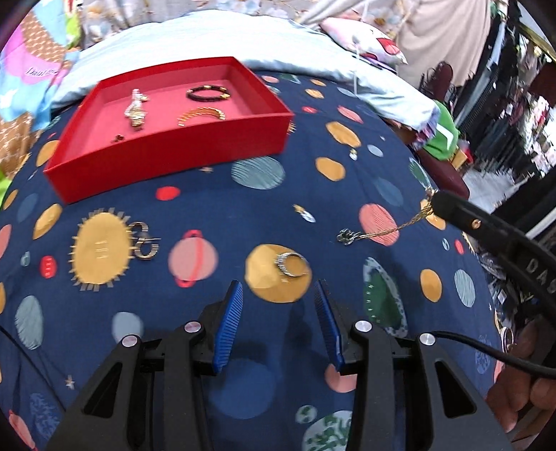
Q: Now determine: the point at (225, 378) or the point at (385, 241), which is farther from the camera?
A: The point at (385, 241) lies farther out.
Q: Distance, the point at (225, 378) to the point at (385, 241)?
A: It's about 0.176 m.
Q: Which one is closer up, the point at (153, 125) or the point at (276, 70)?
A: Looks like the point at (153, 125).
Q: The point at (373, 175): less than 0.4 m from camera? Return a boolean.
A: True
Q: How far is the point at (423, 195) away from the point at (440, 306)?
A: ~0.153 m
